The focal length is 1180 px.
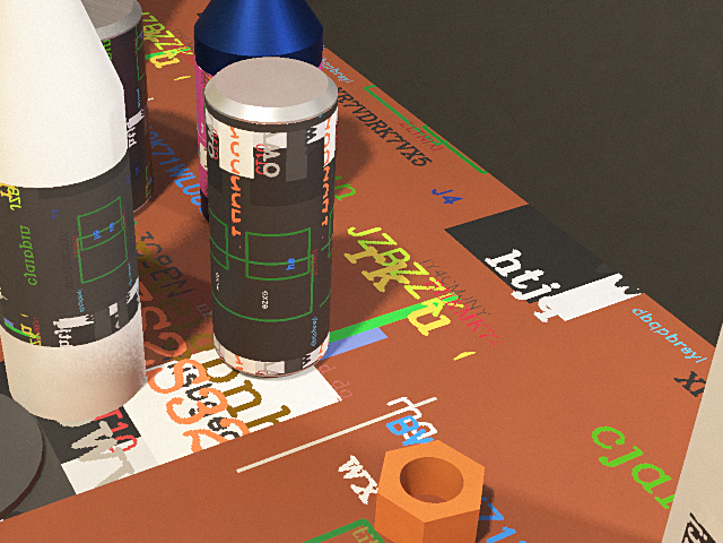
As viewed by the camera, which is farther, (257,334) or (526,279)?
(526,279)

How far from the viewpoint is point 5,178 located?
427 millimetres

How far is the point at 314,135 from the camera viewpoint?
17.94 inches

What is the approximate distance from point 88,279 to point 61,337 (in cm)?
2.9

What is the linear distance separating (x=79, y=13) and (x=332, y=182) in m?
0.124

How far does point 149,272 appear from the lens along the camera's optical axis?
585 mm

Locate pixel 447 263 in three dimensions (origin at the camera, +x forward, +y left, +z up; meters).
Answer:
(0.603, -0.044, 0.004)

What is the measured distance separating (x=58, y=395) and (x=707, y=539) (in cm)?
26.7

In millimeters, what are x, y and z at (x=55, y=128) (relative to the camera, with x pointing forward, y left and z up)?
(416, 109, 51)

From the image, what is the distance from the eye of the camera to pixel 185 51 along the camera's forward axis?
2.616 feet

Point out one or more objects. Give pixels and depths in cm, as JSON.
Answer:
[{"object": "can", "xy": [271, 213], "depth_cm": 46.8}, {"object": "nut", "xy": [432, 479], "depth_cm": 46.4}]

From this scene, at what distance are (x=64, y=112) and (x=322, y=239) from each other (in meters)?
0.124

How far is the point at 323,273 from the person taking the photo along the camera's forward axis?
19.74 inches

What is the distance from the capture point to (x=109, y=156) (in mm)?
438

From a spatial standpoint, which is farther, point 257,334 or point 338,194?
point 338,194

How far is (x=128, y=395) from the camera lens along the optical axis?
1.652 ft

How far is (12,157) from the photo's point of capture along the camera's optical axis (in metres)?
0.421
